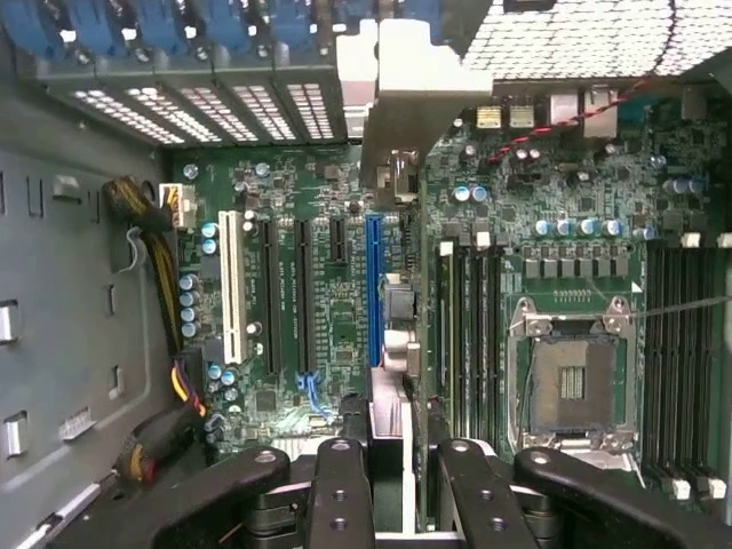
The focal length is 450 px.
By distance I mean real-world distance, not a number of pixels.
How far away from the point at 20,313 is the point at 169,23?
108mm

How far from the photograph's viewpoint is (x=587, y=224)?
25.1 cm

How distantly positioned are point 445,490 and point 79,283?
0.547ft

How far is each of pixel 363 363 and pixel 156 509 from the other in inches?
7.33

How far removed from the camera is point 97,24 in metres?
0.136

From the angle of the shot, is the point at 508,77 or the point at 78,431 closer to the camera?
the point at 78,431

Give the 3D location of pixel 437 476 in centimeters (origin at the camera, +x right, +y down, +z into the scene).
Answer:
(1.7, 4.6, 10.6)

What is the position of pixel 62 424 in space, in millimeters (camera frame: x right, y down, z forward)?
(-116, 56, 171)

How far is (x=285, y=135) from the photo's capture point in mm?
235

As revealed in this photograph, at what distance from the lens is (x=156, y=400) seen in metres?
0.243

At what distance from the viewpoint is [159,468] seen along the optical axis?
208 mm

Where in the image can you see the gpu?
[395, 229]

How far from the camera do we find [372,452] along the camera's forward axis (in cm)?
11.7

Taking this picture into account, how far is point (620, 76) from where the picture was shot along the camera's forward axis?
21.7 cm

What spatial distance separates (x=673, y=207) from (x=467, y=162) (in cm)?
12.2

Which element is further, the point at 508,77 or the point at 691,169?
the point at 691,169

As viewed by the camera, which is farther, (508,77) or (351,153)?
(351,153)

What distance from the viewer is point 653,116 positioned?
9.91 inches
